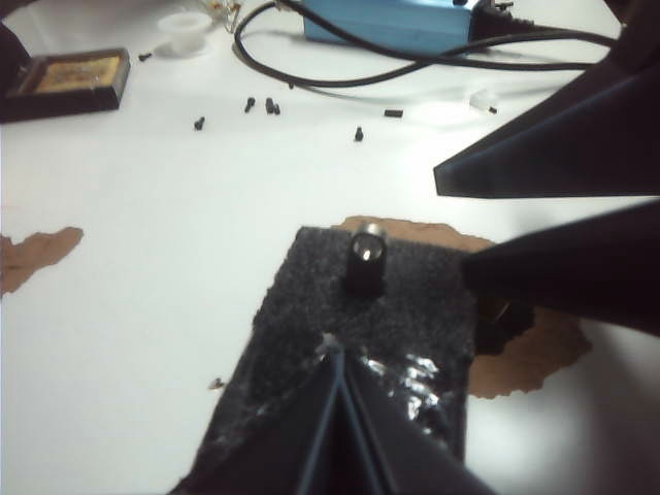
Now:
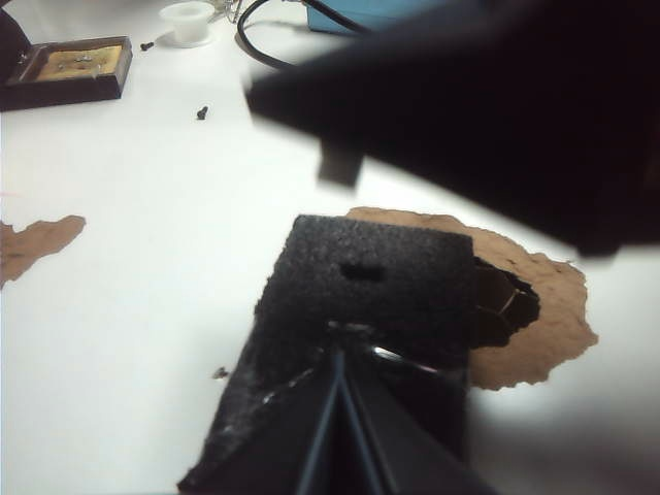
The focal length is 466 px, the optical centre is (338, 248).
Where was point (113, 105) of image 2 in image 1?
[112, 116]
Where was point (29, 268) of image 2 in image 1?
[27, 280]
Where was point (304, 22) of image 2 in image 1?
[301, 31]
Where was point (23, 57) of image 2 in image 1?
[21, 69]
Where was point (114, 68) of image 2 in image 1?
[112, 79]
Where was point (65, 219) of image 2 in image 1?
[63, 230]
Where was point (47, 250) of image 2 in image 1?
[46, 261]
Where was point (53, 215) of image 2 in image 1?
[50, 226]
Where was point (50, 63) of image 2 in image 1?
[48, 75]
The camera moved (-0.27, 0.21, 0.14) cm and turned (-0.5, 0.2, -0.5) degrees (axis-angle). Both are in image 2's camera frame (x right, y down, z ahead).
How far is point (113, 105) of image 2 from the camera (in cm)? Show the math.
Match in image 1: (112, 116)
Lens distortion: small
Corrected for the turn = (112, 116) rotated by (0.5, -0.2, 0.5) degrees = (111, 109)
Shift in y = 109 - 105 = 4 px, too small to triangulate
Estimated depth ≈ 30.3 cm
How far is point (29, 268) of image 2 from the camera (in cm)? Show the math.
Match in image 1: (27, 280)
Lens distortion: small
Corrected for the turn = (27, 280) rotated by (0.5, -0.2, 0.5) degrees = (25, 273)
Shift in y = 273 - 268 = 5 px, too small to triangulate
Estimated depth ≈ 20.5 cm
